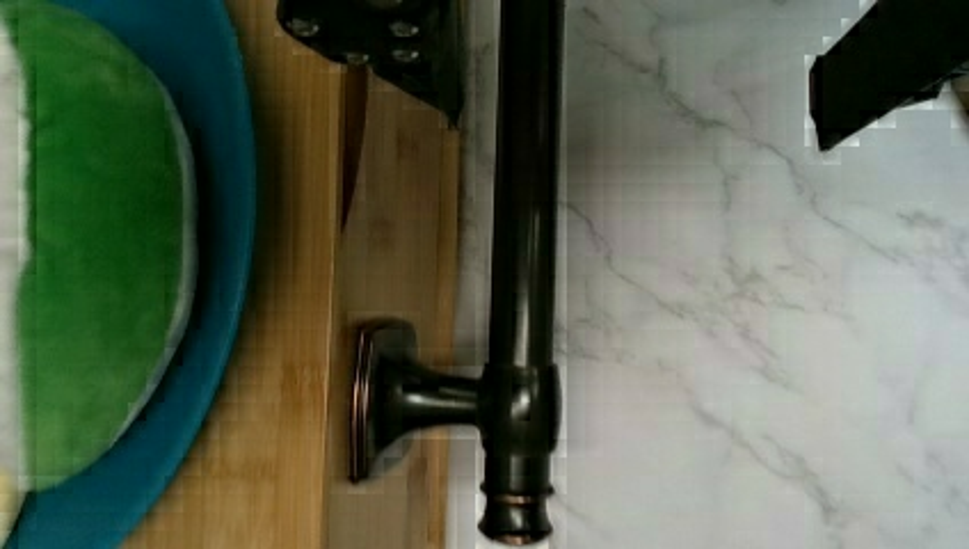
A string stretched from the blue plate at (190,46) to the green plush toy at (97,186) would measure 6 cm.
